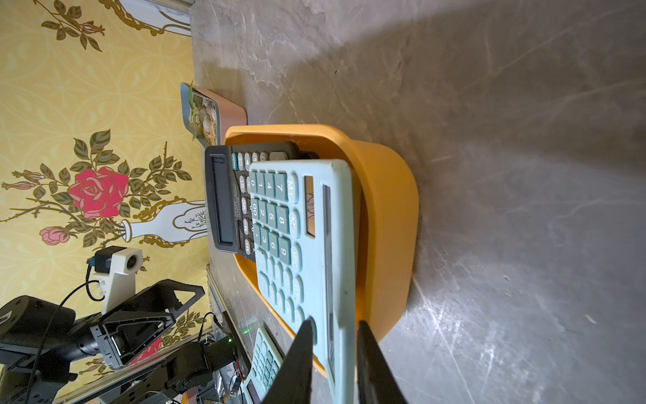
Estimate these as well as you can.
If pixel size alone were used to judge real size, would that method underestimate or overestimate the black calculator near [227, 160] relative to the light-blue calculator near [301, 191]? -> underestimate
In the OpenGL convention, where the camera looks down the negative z axis, which object has the more negative z value, the light-blue calculator near [301, 191] or the black calculator near [227, 160]? -> the black calculator
